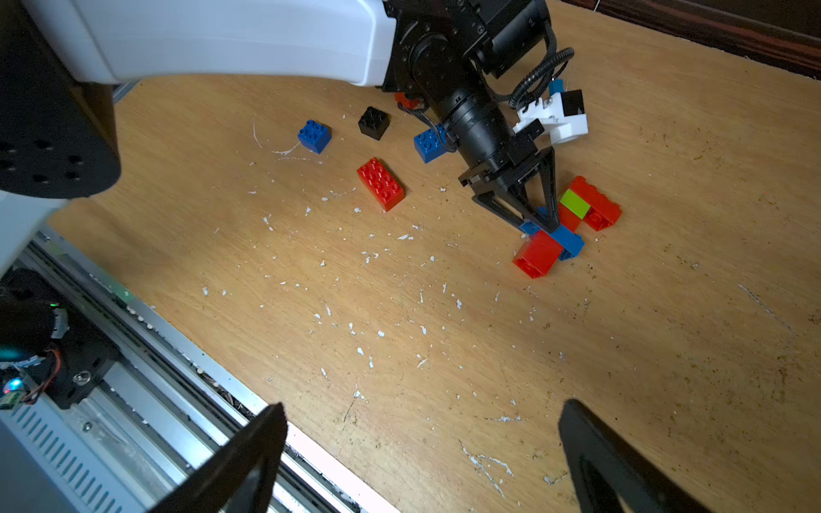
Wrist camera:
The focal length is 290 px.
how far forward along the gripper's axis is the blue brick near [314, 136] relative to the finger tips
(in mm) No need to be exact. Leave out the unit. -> 360
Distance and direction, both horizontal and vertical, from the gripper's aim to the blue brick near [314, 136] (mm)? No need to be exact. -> 143 left, 47 up
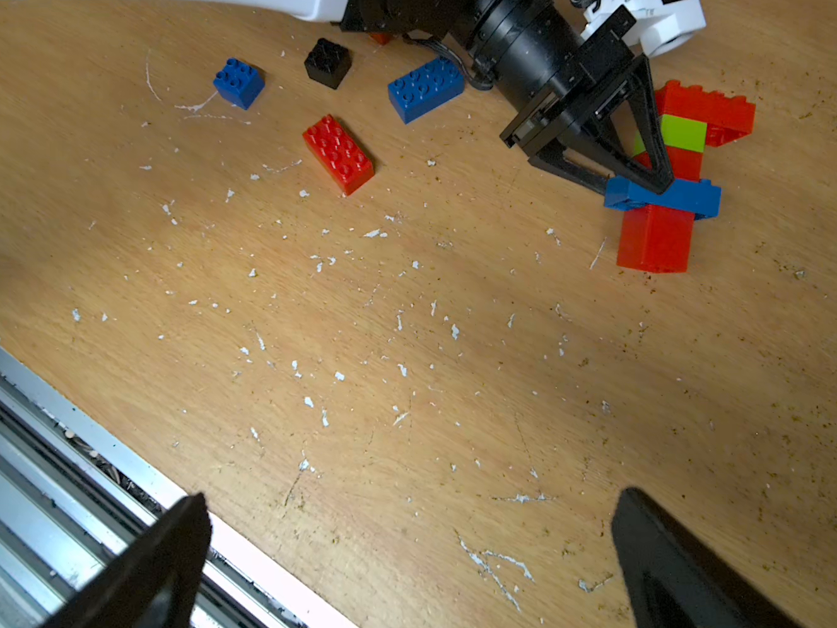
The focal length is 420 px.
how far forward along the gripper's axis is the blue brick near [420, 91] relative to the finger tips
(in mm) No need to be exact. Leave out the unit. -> 340
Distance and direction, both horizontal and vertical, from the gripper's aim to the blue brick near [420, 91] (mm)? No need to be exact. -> 14 right, 55 up
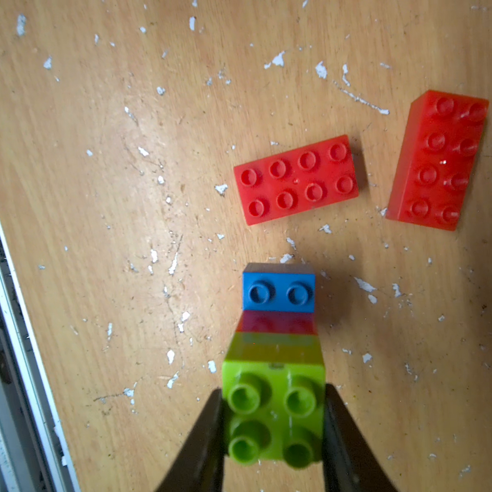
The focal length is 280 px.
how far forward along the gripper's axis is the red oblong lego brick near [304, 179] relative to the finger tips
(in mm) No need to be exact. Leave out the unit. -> 85
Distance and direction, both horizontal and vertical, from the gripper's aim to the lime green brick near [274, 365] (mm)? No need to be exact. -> 2 right, 23 up
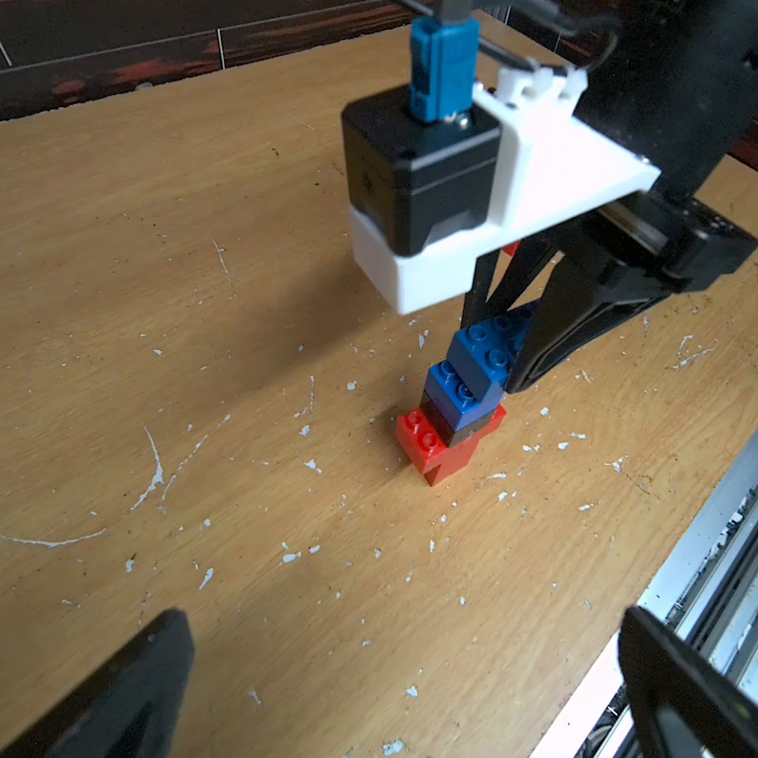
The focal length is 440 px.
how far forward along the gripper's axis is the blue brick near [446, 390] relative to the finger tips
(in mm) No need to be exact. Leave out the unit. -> 142
